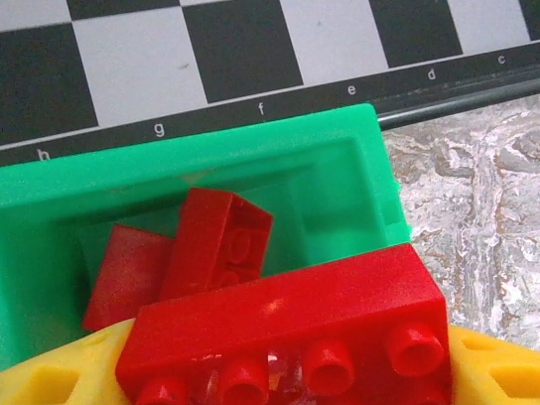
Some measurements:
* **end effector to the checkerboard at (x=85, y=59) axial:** 8 cm.
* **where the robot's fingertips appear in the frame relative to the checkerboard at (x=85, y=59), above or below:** Below.
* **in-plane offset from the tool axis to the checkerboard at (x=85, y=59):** 7 cm to the left; 6 cm up.
